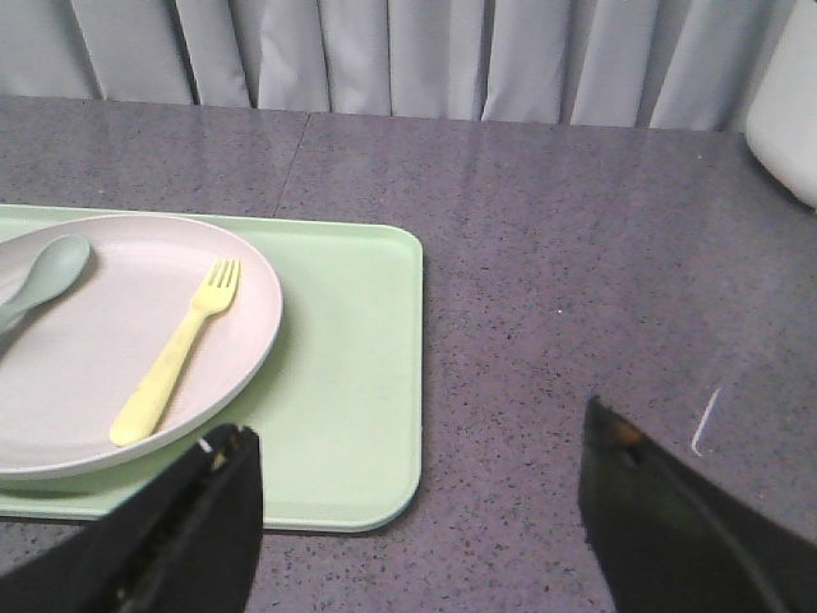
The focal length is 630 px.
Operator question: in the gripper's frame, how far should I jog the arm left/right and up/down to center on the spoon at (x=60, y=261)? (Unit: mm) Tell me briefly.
Move 245 mm left and 64 mm down.
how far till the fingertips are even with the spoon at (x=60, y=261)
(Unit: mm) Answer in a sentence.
To be level with the spoon at (x=60, y=261), the gripper must still advance 321 mm.
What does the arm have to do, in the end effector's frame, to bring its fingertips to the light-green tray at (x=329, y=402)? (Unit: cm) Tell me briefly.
Shift 4.9 cm left, 12.0 cm down and 22.6 cm forward.
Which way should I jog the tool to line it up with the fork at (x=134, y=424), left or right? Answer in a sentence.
Relative to my fingers, the fork at (x=134, y=424) is on my left.
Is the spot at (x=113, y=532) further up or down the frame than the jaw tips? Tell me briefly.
The spot at (x=113, y=532) is further down in the frame.
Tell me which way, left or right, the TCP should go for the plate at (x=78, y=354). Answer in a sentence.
To center on the plate at (x=78, y=354), the arm must translate left.
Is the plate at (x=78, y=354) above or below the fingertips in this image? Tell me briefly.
In the image, the plate at (x=78, y=354) is above the fingertips.
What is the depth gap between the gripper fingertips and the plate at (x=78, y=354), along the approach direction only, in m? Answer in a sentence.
The forward offset of the plate at (x=78, y=354) from the gripper's fingertips along the gripper's pointing direction is 0.254 m.
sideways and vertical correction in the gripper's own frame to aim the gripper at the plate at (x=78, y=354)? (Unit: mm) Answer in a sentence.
It's 207 mm left and 103 mm down in the gripper's frame.
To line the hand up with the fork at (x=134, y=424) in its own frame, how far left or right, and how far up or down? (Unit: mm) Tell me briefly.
Go 152 mm left and 119 mm down.
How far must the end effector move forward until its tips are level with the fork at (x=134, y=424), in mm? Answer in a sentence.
To be level with the fork at (x=134, y=424), the gripper must still advance 200 mm.
